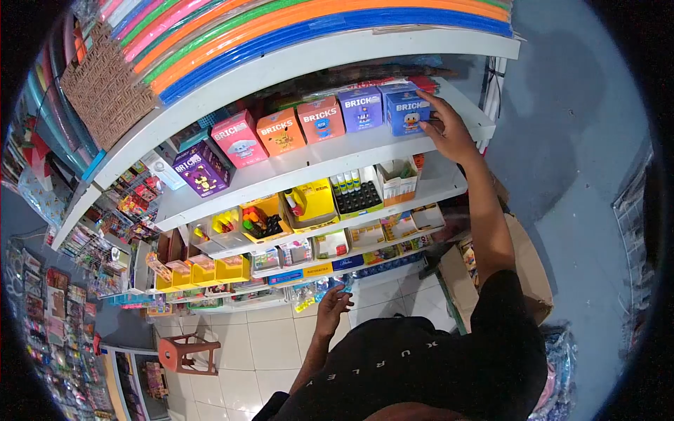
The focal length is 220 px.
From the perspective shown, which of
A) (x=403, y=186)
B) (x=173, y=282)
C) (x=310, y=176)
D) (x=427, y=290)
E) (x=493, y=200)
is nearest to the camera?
(x=493, y=200)

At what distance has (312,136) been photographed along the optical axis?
42.0cm

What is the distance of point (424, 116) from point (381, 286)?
1.290m

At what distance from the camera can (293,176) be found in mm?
419

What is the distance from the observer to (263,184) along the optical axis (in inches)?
16.71

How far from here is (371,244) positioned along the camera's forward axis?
0.863 m

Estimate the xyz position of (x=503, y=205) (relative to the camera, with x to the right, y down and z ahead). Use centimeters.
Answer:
(88.0, -4.6, 83.6)

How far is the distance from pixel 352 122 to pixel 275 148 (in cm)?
16.7

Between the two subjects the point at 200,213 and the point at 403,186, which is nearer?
the point at 200,213

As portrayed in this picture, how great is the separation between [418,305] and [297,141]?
1354mm

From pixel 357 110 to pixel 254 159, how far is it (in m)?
0.240

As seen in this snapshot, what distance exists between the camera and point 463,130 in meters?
0.312

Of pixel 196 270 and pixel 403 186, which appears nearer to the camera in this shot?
pixel 403 186

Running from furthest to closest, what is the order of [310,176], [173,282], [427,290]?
[427,290] → [173,282] → [310,176]

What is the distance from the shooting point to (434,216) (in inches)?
33.62

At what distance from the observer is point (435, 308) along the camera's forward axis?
4.146ft

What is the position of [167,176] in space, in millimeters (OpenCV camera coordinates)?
(-417, -97, 435)

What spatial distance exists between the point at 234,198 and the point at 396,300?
50.62 inches

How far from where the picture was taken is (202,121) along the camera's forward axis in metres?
0.431

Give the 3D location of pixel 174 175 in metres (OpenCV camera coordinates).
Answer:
(-0.403, -0.099, 0.447)

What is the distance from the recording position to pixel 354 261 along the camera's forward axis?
3.449 ft

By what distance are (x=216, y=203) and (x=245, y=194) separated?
0.080 meters

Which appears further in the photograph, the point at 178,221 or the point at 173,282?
the point at 173,282
